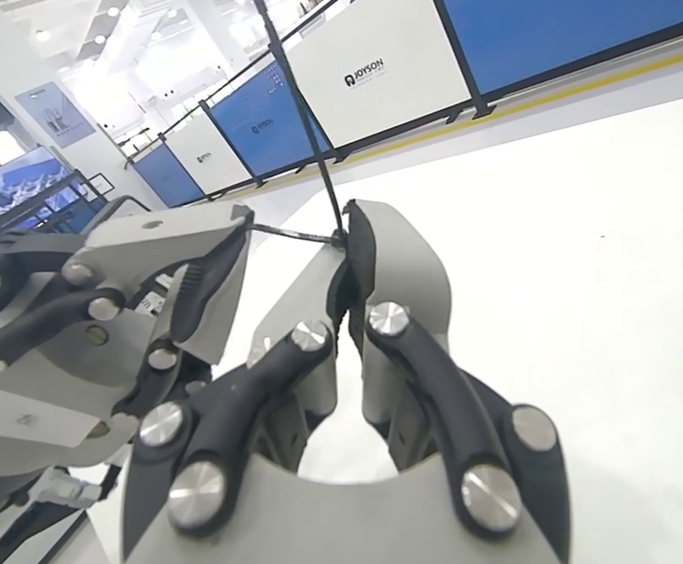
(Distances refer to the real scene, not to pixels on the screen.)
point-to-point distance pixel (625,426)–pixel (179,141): 14.9ft
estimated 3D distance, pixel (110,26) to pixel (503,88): 22.0ft
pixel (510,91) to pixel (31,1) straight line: 22.0ft
